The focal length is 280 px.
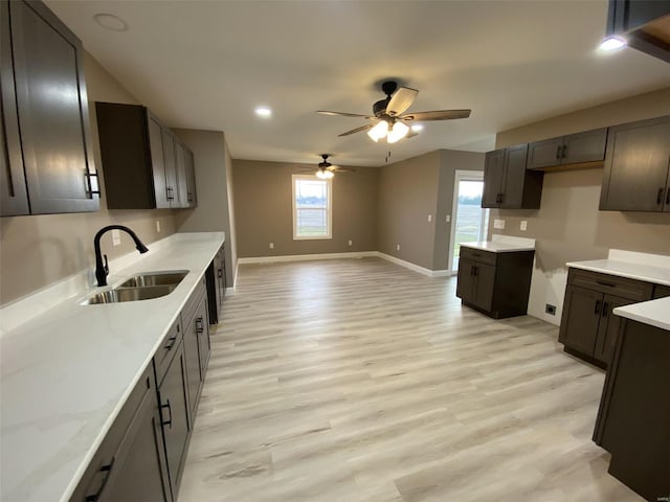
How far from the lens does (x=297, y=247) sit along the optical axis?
730 centimetres

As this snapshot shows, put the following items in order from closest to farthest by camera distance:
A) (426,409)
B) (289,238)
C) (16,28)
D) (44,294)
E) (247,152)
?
(16,28), (44,294), (426,409), (247,152), (289,238)

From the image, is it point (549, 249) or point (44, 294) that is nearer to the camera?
point (44, 294)

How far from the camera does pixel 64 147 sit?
1.21 meters

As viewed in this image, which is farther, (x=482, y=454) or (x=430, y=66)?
(x=430, y=66)

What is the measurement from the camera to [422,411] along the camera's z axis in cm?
204

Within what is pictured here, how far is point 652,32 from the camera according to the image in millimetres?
968

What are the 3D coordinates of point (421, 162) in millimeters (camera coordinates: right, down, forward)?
(1794, -1837, 5895)

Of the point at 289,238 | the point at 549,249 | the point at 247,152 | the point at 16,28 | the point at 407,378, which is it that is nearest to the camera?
the point at 16,28

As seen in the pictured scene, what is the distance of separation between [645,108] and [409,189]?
394 cm

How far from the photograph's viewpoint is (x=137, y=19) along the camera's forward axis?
1.67 metres

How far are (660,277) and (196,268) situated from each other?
3.76m

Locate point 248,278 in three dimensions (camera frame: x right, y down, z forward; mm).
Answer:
(-1690, 543, 5555)

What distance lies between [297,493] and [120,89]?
340 cm

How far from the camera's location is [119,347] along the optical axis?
1.11 meters

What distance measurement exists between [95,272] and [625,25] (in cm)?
290

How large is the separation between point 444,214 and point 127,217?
506 centimetres

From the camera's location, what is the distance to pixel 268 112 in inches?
127

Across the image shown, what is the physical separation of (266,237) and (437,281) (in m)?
4.08

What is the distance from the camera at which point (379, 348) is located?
9.52 feet

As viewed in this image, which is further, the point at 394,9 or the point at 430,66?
the point at 430,66

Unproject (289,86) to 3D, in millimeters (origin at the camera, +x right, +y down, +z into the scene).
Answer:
(-408, -1477, 2543)

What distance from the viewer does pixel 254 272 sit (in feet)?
19.9
